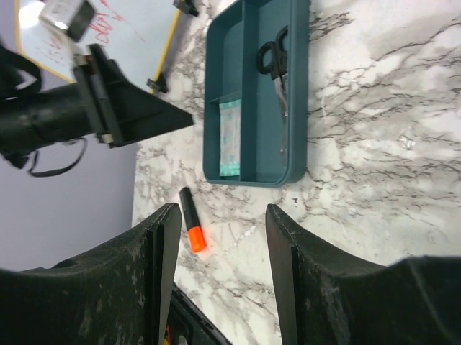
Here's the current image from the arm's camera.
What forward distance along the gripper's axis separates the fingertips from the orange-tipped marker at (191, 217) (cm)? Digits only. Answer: 15.0
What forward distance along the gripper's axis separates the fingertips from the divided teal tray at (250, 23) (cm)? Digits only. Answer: 26.3
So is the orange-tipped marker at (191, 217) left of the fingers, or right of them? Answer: left
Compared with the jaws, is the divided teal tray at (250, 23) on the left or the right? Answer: right
